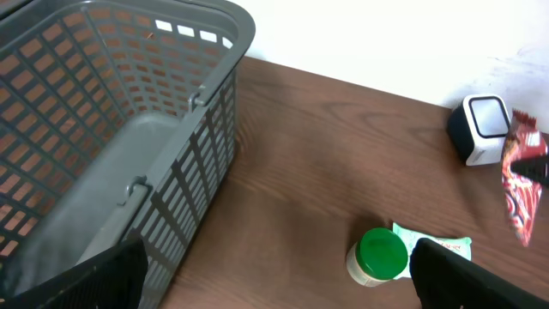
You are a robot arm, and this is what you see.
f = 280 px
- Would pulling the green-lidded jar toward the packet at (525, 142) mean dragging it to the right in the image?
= yes
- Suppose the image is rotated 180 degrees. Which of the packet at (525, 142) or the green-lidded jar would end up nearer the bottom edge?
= the packet
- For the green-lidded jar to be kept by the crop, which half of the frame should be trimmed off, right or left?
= left
